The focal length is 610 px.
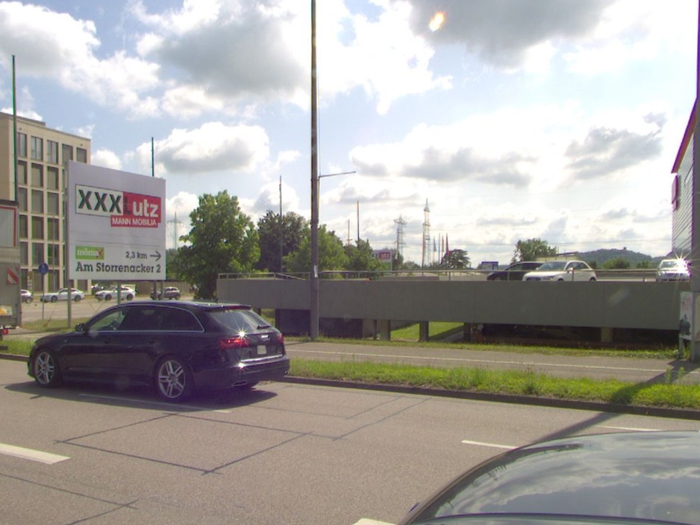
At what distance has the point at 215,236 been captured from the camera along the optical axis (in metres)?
37.8

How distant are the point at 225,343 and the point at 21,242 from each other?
8414 mm

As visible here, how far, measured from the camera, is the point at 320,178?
654 inches

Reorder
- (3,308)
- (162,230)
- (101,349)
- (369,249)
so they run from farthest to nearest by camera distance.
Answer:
(369,249), (162,230), (3,308), (101,349)

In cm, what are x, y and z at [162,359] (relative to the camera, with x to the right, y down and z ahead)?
(-278, 137, 877)

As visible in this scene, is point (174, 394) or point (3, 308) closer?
point (174, 394)

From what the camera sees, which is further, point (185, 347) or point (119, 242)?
point (119, 242)

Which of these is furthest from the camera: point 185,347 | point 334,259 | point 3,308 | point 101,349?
point 334,259

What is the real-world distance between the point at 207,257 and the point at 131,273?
13021mm

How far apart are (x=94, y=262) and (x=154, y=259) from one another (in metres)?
3.19

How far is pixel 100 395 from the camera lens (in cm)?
905

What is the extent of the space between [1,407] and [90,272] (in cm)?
1549

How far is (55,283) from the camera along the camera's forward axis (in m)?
74.0

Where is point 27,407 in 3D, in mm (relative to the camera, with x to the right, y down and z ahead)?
(-4410, 1897, 7884)

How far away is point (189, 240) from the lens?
3912 centimetres

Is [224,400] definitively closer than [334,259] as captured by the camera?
Yes

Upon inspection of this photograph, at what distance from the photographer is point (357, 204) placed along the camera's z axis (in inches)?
2753

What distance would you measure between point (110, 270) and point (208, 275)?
1431cm

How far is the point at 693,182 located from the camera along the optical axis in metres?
12.3

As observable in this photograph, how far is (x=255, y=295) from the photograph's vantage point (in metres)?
28.2

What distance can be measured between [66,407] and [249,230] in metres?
30.8

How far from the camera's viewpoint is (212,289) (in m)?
38.3

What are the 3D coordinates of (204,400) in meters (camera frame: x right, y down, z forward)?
(-2.14, 1.94, 8.74)
